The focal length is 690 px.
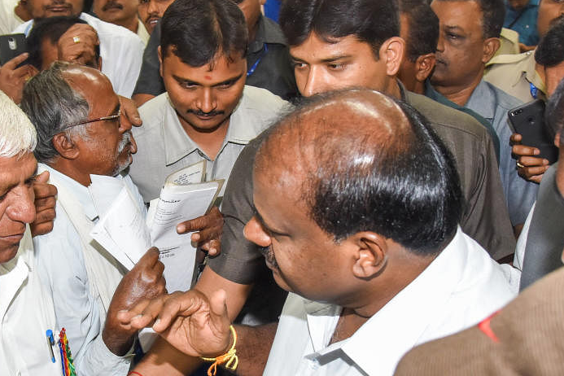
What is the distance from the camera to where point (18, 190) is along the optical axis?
59.8 inches

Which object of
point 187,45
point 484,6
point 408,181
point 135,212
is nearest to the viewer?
point 408,181

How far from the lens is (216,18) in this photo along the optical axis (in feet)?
8.38

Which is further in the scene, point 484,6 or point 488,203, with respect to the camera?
point 484,6

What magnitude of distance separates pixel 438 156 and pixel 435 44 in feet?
5.55

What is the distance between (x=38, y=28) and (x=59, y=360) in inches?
75.2

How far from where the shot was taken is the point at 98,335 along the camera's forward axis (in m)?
2.03

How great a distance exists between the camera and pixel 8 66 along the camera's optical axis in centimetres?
292

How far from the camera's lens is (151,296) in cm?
186

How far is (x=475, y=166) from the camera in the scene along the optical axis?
6.78ft

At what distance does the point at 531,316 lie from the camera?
524 millimetres

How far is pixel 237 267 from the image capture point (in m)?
1.89

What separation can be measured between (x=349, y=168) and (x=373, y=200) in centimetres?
7

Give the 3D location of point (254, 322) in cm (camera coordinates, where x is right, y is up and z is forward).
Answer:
(-9, -43, 222)

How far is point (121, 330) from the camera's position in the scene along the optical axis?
178cm

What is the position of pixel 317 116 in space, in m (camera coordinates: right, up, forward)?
(0.07, 0.13, 1.31)

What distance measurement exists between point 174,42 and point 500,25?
1.76 m

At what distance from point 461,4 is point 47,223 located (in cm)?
233

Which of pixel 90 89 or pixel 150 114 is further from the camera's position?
pixel 150 114

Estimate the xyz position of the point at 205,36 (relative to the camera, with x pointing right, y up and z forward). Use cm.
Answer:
(-28, 56, 252)

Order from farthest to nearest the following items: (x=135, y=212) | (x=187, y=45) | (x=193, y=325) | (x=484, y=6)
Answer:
(x=484, y=6) > (x=187, y=45) > (x=135, y=212) > (x=193, y=325)

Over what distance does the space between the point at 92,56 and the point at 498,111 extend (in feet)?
5.89
